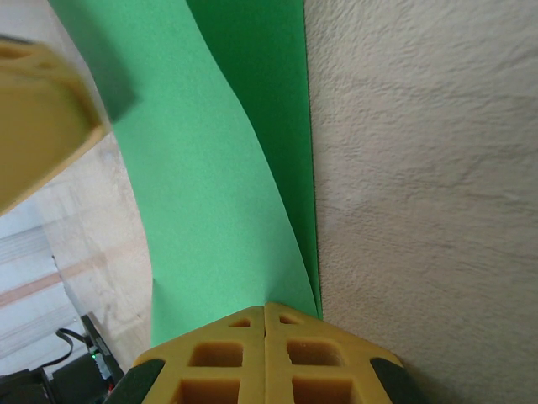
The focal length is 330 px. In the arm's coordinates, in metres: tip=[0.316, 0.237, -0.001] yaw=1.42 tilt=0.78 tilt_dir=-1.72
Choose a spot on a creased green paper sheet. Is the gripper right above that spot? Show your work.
Creased green paper sheet: pixel (224, 252)
Spot straight below the gripper: (270, 319)
Error right in the picture ~ -0.017 m
Error up in the picture ~ 0.015 m
Picture right, in the arm's axes = (cos(yaw), sin(yaw)) = (cos(1.42), sin(1.42)) = (0.150, 0.989)
Picture up, in the arm's axes = (-sin(yaw), cos(yaw)) = (-0.989, 0.150)
Move = error right * picture right + error up * picture up = -0.017 * (0.150, 0.989) + 0.015 * (-0.989, 0.150) = (-0.017, -0.015) m
Target = tip + move = (0.316, 0.237) + (-0.017, -0.015) = (0.299, 0.222) m
Length of the move = sqrt((-0.017)**2 + (-0.015)**2) = 0.023 m
Lined up (within 0.02 m)? 0.023 >= 0.02, so no
